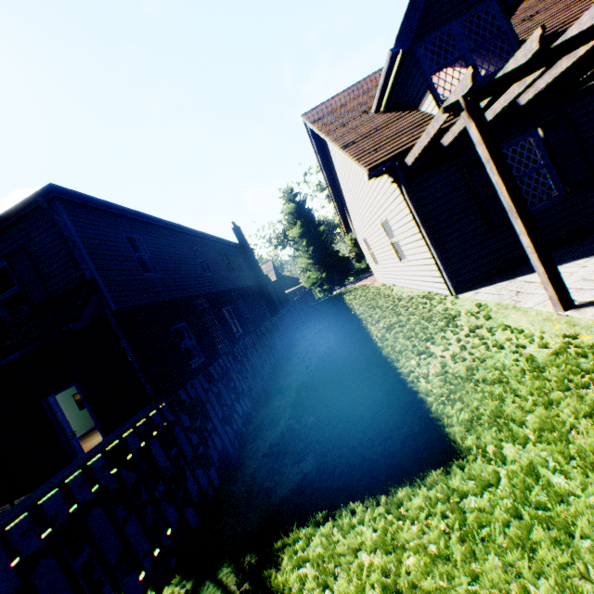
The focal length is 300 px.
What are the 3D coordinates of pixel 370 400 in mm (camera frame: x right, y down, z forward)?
(1009, 1416, 4062)

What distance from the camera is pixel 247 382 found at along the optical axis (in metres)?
5.89

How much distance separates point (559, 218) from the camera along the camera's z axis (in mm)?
6621

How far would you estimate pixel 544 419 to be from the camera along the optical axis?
2371mm

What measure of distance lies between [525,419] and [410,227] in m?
5.62

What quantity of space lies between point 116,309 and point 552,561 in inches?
355

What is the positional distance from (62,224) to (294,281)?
57198 millimetres

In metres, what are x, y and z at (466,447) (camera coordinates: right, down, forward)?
(1.42, 1.27, 2.49)

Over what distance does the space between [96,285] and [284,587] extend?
7.99 metres

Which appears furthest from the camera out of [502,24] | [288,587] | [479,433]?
[502,24]

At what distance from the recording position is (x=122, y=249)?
31.1 ft

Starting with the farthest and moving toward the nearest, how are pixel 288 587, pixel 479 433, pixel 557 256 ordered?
pixel 557 256
pixel 479 433
pixel 288 587

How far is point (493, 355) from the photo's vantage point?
3.66m

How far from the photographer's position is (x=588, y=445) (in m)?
2.04

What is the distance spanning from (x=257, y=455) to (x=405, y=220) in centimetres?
624

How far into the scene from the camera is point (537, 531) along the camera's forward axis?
168cm

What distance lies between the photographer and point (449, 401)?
321 centimetres

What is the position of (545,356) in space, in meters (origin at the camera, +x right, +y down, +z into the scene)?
(2.61, 0.63, 3.12)

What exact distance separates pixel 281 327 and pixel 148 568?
8.67 metres

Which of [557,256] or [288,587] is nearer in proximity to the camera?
[288,587]

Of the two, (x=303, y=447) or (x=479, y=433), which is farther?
(x=303, y=447)

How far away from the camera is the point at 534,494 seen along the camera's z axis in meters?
1.88

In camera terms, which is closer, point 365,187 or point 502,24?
point 502,24
